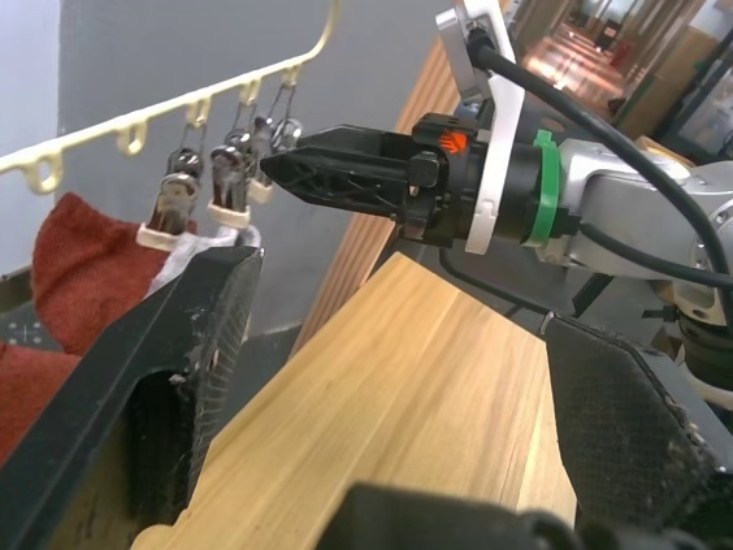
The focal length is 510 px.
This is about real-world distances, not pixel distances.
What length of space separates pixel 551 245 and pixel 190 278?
0.638 ft

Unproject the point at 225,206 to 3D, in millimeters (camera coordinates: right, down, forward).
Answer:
(-55, -27, 202)

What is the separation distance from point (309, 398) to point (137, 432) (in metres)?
0.425

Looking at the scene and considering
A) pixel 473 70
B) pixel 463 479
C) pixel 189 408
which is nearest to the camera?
pixel 189 408

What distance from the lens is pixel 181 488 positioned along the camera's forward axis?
67 mm

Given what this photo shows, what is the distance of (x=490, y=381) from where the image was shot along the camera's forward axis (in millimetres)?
520

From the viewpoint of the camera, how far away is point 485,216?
21.9 cm

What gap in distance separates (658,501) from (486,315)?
0.531 metres

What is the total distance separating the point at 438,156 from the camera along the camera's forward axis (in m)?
0.217

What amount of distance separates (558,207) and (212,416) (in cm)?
19.0

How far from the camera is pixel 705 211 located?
0.659 ft

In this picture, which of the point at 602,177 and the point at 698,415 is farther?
the point at 602,177

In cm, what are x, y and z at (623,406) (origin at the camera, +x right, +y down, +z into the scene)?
(3.8, 2.0, 7.5)

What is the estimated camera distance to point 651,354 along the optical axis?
3.04 inches

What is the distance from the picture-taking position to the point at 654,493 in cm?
6.7

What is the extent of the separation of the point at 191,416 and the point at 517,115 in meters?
0.188

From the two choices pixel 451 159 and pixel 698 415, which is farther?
pixel 451 159

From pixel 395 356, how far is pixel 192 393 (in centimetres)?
47.7

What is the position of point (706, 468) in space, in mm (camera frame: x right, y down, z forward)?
(41, 23, 60)

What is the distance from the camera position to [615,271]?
0.228 meters

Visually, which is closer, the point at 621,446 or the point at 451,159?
the point at 621,446

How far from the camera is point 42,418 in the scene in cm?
5.7

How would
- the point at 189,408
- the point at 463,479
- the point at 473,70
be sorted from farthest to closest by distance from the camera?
the point at 463,479 > the point at 473,70 > the point at 189,408
